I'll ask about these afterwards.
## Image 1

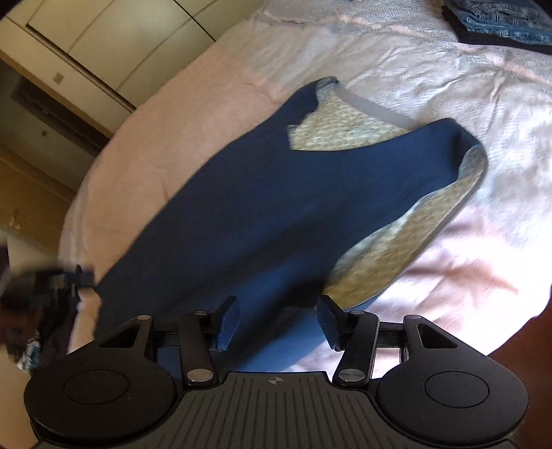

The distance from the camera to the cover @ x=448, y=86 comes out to 0.22 m.
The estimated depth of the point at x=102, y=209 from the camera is 0.72 m.
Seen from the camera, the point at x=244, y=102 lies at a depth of 0.51 m.
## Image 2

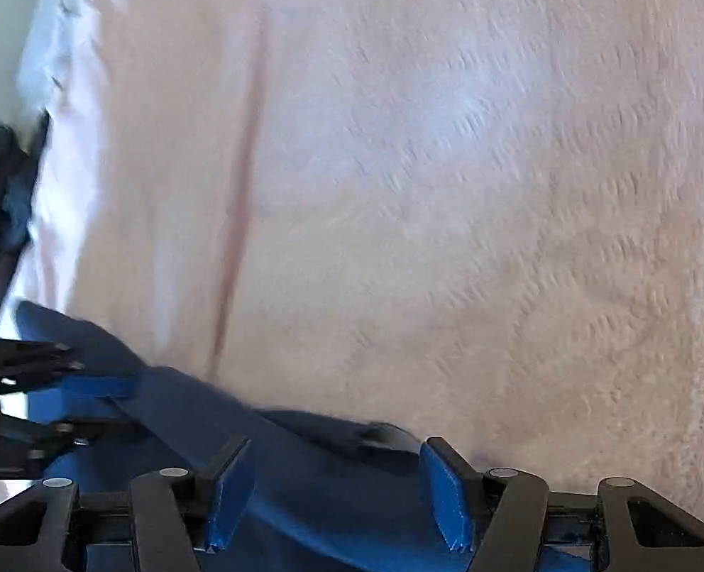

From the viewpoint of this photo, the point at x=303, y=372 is 0.24 m away.
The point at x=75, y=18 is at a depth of 0.58 m.
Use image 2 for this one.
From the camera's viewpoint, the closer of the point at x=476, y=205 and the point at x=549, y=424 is the point at x=549, y=424.
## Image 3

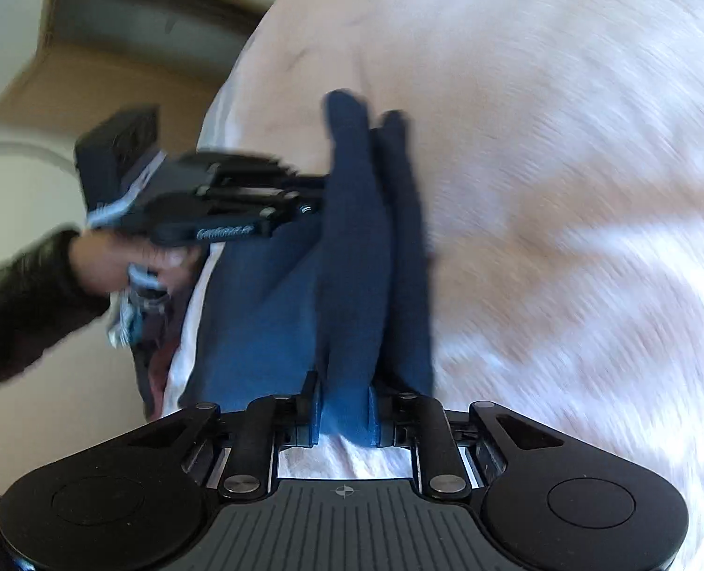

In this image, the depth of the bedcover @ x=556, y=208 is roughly 0.13 m.
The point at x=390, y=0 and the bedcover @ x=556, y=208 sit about 0.37 m from each other.
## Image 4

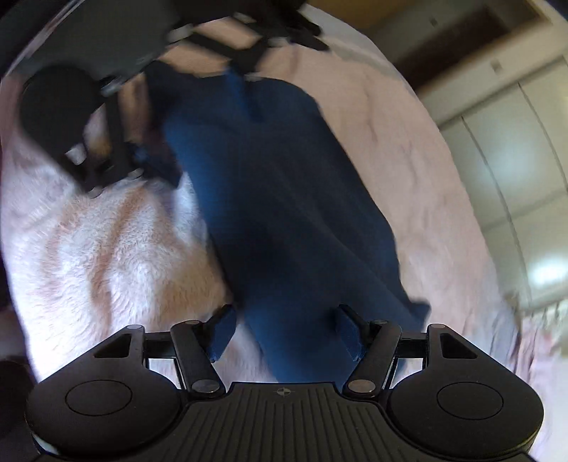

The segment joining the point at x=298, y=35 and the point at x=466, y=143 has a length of 1.69 m.
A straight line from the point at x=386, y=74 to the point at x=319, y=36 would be 0.36 m long.
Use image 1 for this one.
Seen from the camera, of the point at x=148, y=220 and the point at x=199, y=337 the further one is the point at x=148, y=220.
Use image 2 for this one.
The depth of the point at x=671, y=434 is 0.13 m.
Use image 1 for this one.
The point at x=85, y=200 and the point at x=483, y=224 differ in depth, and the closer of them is the point at x=483, y=224.
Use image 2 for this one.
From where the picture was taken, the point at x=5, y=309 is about 0.57 m away.
